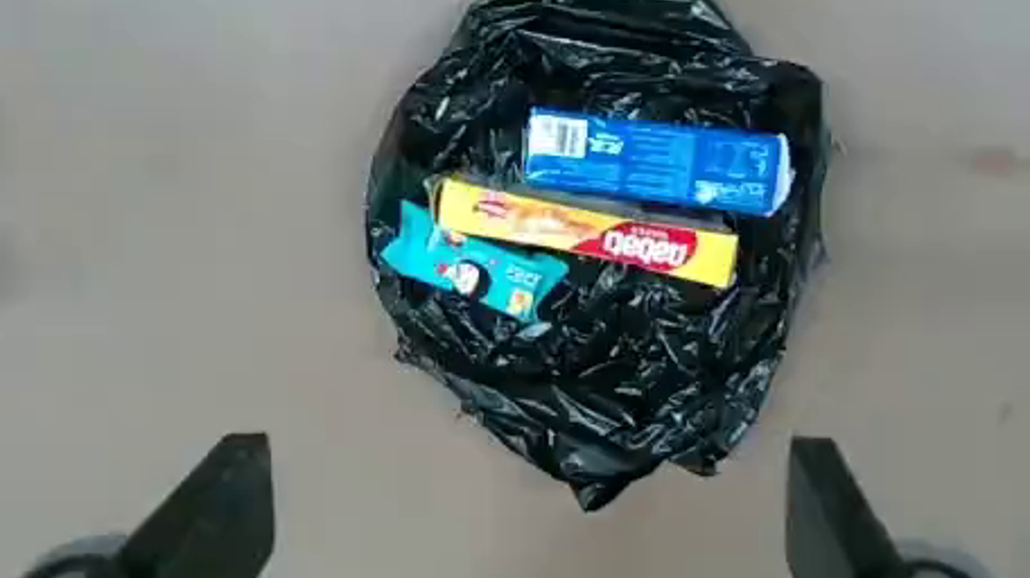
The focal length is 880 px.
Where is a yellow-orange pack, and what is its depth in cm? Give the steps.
Location: (583, 231)
Opposite edges: (432, 201), (734, 259)
Size in pixels = √((734 − 432)² + (259 − 201)²) = 308 px
True size ≈ 20.4 cm
Distance from the camera = focal length × true size ÷ size in pixels = 880 × 20.4 ÷ 308 = 58.3 cm
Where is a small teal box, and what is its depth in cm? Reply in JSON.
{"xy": [473, 263], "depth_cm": 65.0}
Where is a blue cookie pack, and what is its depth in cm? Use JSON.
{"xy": [656, 163], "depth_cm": 60.8}
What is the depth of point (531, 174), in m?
0.605
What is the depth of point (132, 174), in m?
0.674
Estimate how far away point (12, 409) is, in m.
0.703
